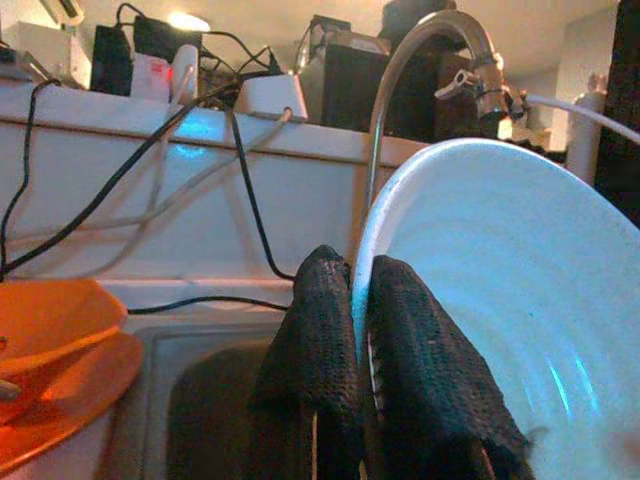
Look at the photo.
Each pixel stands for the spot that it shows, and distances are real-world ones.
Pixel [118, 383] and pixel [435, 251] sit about 25.7 cm from each other.
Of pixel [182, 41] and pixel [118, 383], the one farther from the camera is pixel [182, 41].
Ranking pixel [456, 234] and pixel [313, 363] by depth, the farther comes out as pixel [456, 234].
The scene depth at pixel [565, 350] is 16.6 cm.
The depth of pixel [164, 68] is 50.5 cm.
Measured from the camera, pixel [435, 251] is 16.0 cm away.
